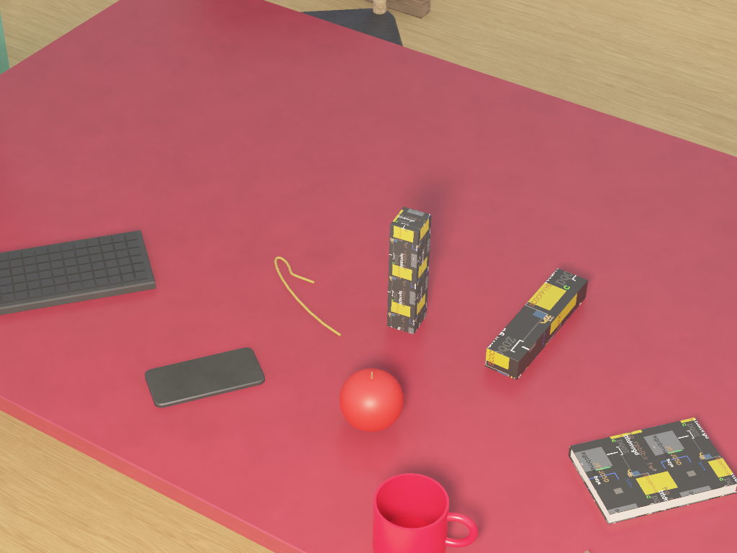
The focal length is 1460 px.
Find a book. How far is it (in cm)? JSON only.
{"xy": [652, 470], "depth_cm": 183.0}
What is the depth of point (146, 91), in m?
2.533
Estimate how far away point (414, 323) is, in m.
2.037
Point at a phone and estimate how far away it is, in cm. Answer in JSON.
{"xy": [204, 377], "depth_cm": 196.6}
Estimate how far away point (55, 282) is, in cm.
210.3
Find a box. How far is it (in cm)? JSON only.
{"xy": [408, 269], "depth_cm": 198.3}
